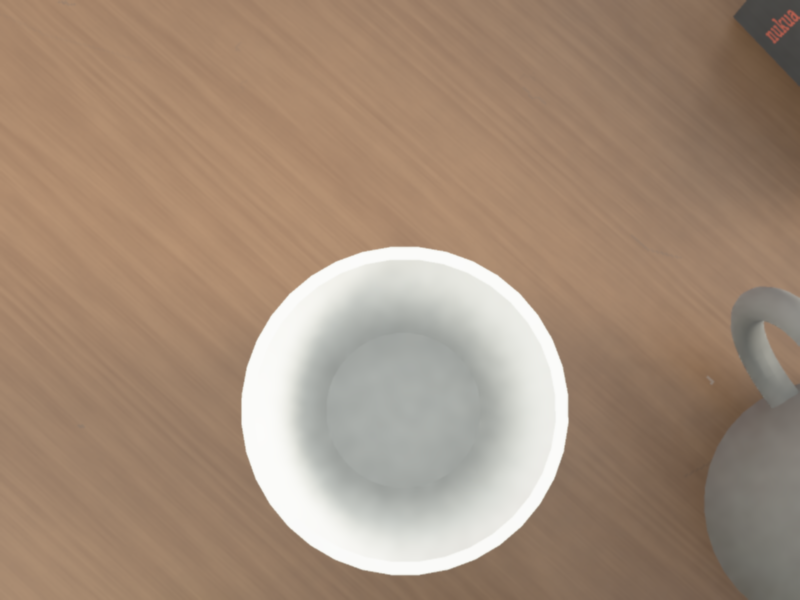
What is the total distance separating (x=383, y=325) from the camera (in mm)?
410

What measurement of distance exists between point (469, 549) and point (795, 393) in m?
0.14

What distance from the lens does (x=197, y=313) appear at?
0.43m

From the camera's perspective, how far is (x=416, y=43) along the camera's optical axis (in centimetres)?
44.0

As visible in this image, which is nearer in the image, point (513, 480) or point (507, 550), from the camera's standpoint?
point (513, 480)

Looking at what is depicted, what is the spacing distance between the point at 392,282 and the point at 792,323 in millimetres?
108

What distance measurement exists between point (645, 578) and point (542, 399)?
0.12m

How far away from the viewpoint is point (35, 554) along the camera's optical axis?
424mm

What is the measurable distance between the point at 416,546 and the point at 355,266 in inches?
2.97

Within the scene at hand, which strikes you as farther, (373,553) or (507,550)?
(507,550)

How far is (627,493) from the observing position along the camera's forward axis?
426 mm

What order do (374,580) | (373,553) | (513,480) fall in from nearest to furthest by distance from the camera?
(373,553) < (513,480) < (374,580)

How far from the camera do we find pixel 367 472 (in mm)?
423

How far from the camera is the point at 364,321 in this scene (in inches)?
15.49

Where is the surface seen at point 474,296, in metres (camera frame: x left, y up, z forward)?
(-0.020, 0.001, 0.343)

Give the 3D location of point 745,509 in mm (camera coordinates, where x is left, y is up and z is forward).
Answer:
(-101, -62, 376)

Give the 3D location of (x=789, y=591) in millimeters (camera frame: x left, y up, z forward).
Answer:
(-105, -79, 346)

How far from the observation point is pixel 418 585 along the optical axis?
1.389ft

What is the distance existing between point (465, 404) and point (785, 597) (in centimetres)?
12.0

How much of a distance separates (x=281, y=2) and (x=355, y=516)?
184 millimetres

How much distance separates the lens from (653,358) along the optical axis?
0.43 m

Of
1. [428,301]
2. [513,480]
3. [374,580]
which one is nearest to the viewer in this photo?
[513,480]

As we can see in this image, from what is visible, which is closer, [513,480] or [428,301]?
[513,480]
